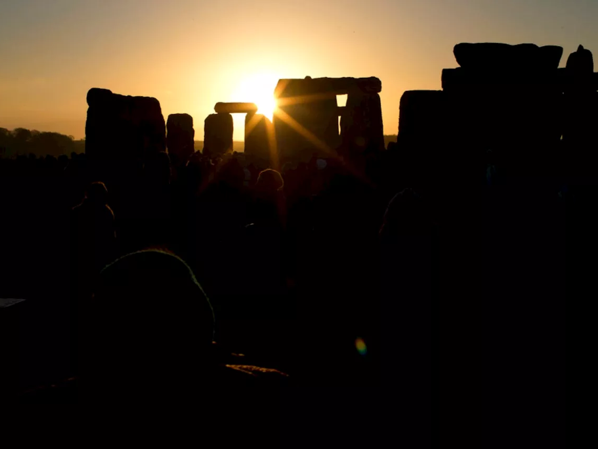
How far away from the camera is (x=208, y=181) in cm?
999

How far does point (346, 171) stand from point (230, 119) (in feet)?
59.4

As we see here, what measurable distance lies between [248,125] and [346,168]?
1481 cm

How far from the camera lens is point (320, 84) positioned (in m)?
18.8

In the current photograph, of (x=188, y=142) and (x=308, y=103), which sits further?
(x=188, y=142)

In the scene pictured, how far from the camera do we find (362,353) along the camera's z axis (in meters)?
4.49

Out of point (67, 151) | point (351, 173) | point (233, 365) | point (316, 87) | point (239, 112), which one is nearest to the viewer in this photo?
point (233, 365)

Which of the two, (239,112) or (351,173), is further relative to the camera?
(239,112)

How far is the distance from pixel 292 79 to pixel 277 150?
100 inches

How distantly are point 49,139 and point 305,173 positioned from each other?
66.1 meters

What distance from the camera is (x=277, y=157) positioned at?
64.0ft

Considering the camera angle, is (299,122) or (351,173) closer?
(351,173)

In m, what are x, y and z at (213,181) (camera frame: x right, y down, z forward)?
(-1.51, -0.75, 9.58)

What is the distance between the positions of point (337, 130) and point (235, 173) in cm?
1029

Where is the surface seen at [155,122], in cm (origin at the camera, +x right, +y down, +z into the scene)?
(-387, -276, 1474)

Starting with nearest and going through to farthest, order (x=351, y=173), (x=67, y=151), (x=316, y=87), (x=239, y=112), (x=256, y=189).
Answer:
(x=256, y=189)
(x=351, y=173)
(x=316, y=87)
(x=239, y=112)
(x=67, y=151)

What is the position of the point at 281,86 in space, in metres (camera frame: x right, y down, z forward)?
(-0.61, -4.88, 19.18)

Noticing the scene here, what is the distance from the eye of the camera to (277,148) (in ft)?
64.4

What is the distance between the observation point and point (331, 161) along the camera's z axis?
11642mm

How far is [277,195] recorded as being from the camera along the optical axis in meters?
5.70

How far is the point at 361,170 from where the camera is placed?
9045mm

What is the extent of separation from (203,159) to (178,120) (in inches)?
524

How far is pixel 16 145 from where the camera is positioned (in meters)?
66.8
